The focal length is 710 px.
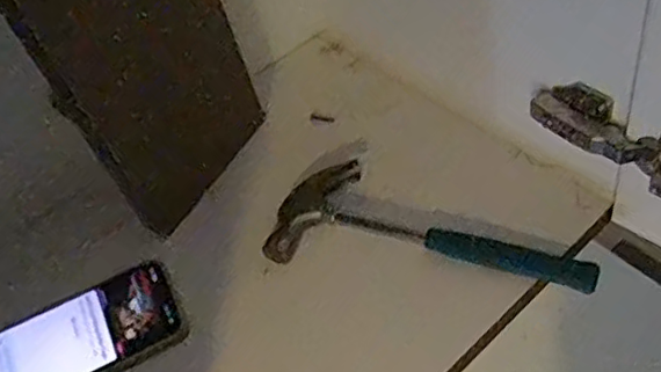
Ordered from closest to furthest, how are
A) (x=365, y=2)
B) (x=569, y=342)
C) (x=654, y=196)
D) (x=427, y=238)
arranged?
(x=654, y=196), (x=427, y=238), (x=365, y=2), (x=569, y=342)

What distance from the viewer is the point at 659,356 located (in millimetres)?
867

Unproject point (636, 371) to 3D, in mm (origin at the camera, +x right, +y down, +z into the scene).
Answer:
(406, 246, 885)

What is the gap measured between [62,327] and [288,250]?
17.5 centimetres

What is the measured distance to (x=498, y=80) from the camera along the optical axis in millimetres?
571

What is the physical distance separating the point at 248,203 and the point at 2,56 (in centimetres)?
20.3

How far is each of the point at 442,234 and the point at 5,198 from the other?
0.326 meters

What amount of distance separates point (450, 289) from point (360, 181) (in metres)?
0.121

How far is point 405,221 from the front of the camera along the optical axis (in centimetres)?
54.3

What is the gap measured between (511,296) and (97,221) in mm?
323

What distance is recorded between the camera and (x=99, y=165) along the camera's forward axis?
1.870 ft

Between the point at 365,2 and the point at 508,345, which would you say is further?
the point at 508,345

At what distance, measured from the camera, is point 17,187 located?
1.831ft

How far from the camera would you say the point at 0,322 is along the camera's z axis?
0.554m

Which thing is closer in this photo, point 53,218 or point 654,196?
point 654,196

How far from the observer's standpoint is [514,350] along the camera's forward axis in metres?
0.961

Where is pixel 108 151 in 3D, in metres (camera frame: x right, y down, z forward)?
(-0.168, -0.026, 0.569)

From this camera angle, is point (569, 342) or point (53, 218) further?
point (569, 342)

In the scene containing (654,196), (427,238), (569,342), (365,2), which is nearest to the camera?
(654,196)

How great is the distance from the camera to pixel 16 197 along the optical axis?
55.8 centimetres

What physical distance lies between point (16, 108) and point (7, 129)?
0.017 meters

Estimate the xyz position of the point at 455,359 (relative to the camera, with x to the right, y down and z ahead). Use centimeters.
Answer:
(9.0, 12.5, 49.5)

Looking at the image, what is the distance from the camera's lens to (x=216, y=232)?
580 mm
